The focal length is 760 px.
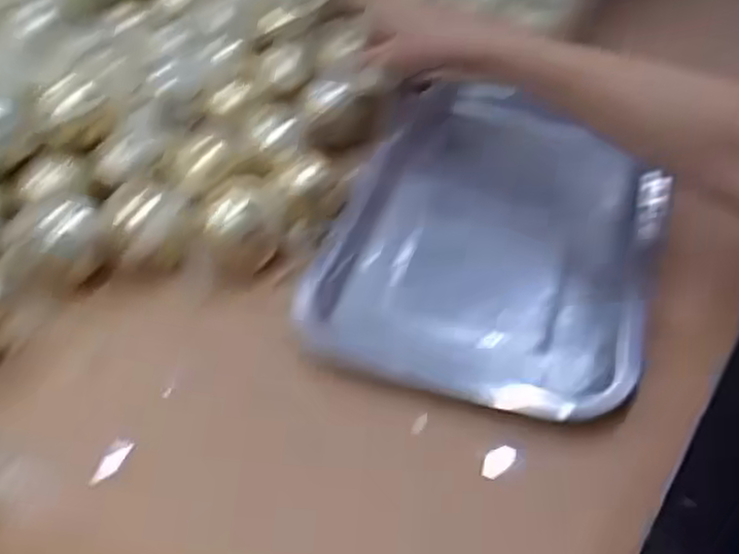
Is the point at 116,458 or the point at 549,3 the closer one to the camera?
the point at 116,458

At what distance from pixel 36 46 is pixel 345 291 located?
0.316 meters

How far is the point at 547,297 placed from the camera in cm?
50.9

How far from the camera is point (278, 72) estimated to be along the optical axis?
2.087ft

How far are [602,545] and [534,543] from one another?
0.145 ft

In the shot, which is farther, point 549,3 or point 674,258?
point 549,3

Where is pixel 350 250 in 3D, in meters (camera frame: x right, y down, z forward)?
(-0.013, -0.018, 0.532)

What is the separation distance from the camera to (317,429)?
491 millimetres

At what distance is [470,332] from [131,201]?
240 millimetres

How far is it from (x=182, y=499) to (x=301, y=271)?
0.542 ft

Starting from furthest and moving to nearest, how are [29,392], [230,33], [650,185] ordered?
[230,33], [650,185], [29,392]

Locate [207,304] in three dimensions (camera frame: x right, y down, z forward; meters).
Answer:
(-0.108, 0.018, 0.512)

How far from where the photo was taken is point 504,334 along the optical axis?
0.489 meters

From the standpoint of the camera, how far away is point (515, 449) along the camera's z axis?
50.1 centimetres

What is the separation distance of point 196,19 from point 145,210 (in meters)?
0.249

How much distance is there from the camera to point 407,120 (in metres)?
0.651

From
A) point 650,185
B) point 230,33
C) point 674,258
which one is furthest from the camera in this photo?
point 230,33

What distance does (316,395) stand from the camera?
0.487 m

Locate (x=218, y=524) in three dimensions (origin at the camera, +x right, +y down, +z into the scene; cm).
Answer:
(-9.6, 15.8, 48.8)

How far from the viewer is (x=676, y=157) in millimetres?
485

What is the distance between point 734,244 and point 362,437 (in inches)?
10.57

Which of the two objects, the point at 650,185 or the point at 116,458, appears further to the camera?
the point at 650,185

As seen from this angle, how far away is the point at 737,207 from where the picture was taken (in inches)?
18.82
